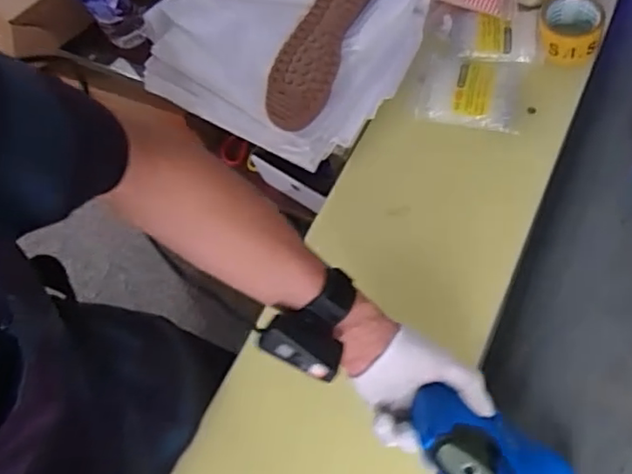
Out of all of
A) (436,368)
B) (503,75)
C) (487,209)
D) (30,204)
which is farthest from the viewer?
(503,75)

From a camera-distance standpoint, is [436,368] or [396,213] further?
[396,213]

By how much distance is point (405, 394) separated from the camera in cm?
56.4

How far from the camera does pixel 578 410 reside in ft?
2.255

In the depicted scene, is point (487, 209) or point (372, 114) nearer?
point (487, 209)

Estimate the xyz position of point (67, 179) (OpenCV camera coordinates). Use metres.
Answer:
(-0.144, -0.036, 0.373)

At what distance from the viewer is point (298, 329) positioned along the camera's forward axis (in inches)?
20.23

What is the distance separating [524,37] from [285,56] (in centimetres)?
35.5

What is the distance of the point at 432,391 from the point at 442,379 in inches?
0.55

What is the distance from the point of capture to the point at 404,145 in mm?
799

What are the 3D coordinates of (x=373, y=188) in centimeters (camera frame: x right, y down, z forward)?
(7.9, -6.5, 77.5)

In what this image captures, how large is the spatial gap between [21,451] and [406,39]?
0.697m

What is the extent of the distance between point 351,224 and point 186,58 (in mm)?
387

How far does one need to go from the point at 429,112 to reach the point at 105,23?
54.1 centimetres

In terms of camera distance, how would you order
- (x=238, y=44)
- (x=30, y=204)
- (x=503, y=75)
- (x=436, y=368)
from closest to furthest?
(x=30, y=204), (x=436, y=368), (x=503, y=75), (x=238, y=44)

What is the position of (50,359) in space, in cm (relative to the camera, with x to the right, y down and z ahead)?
(-14.9, 6.8, 37.5)

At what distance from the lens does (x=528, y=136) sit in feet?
2.527

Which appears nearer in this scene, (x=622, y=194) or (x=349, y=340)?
(x=349, y=340)

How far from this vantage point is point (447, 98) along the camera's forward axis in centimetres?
80.4

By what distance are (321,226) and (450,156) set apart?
197 mm

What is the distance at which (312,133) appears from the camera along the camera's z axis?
2.715ft

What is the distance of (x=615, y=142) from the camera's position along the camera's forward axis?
81.7 cm

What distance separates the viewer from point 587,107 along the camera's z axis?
0.838 meters
